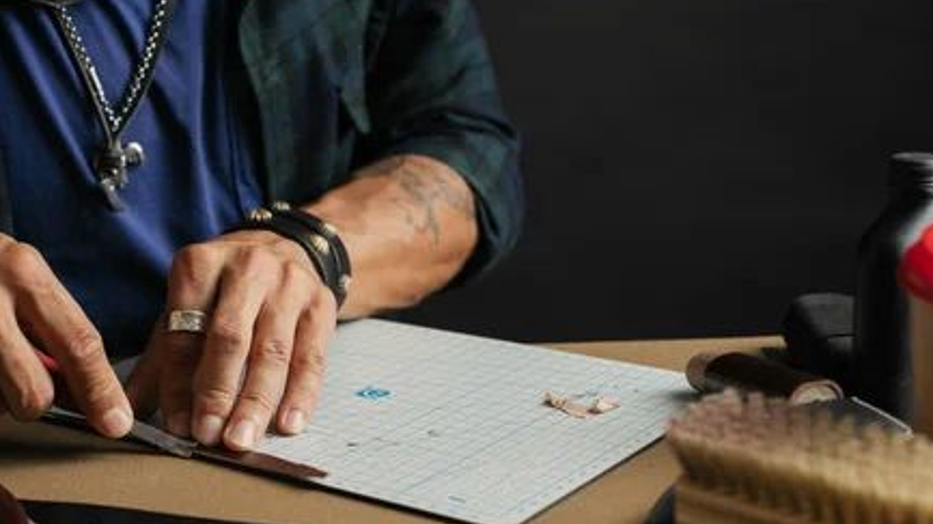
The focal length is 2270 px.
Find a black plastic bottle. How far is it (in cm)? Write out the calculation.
Location: (882, 283)
Edges: (871, 404), (914, 154)
Size in the image = √((914 - 871)² + (404 - 154)²) = 254 px
True size ≈ 17.7 cm
Depth = focal length · true size / size in the image = 2270 · 17.7 / 254 = 158.2 cm
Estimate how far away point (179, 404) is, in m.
1.689
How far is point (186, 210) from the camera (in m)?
2.096
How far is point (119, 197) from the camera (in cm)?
204.9
